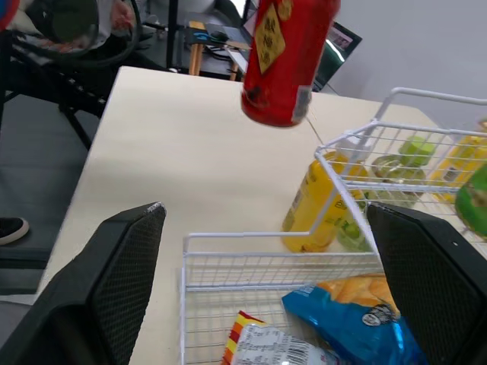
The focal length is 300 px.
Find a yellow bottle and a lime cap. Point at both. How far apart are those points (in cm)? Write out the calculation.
Yellow bottle: at (316, 185), depth ≈ 29.7 cm
Lime cap: at (418, 150), depth ≈ 30.2 cm
Difference across the image ≈ 11.3 cm
Depth difference = 30.2 − 29.7 = 0.5 cm
Total distance = √(difference across the image² + depth difference²) = √(11.3² + 0.5²) = 11.3 cm
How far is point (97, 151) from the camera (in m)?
0.426
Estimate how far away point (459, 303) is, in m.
0.061
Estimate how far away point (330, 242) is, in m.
0.336
